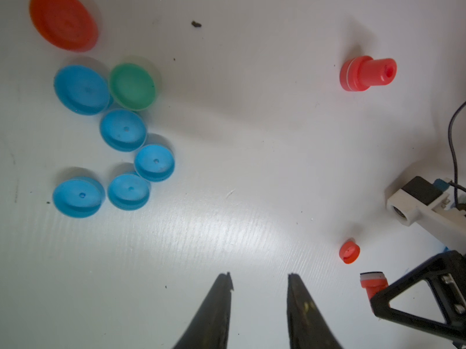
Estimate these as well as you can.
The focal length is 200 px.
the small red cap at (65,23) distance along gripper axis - 6.9 cm.
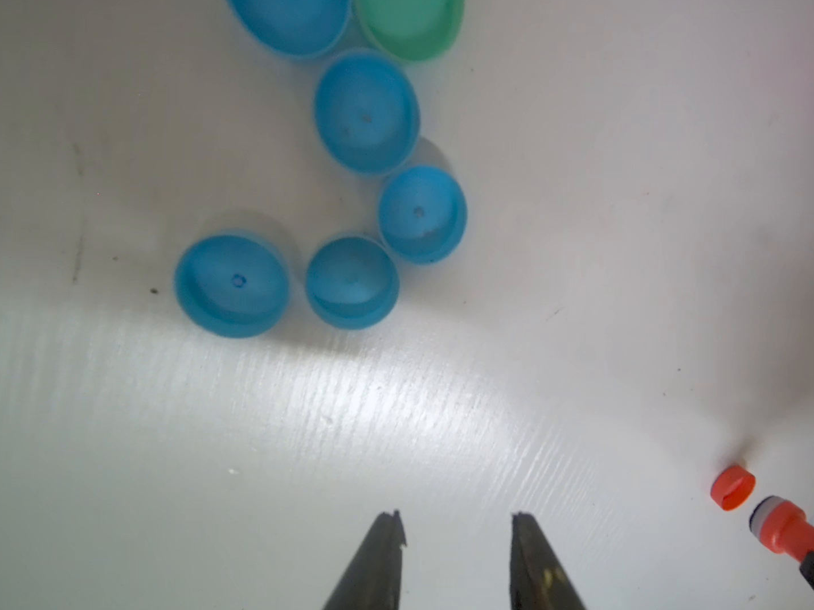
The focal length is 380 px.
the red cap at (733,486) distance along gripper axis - 9.4 cm.
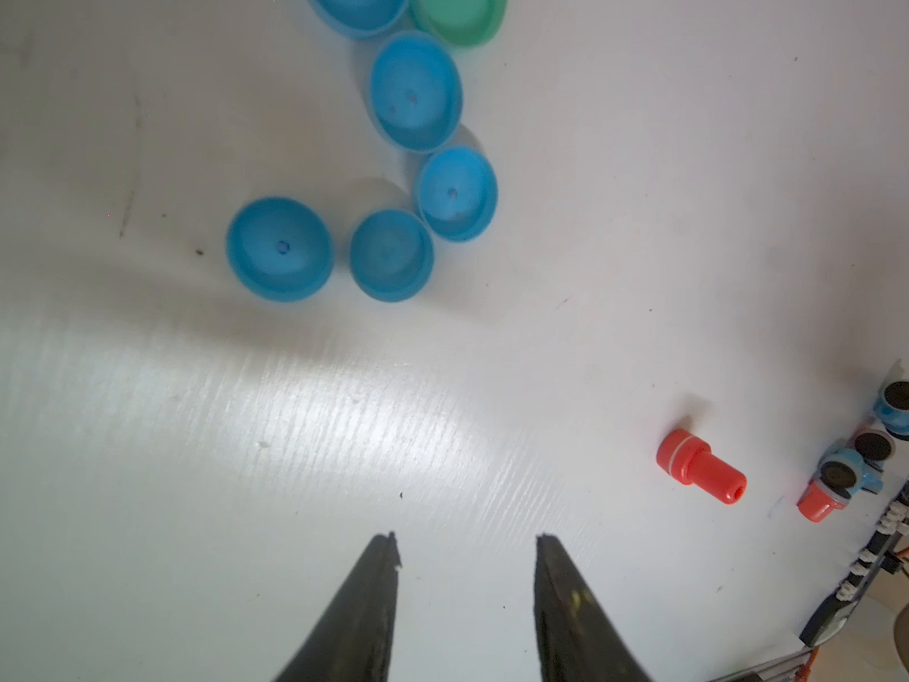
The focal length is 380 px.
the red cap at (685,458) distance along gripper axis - 9.9 cm.
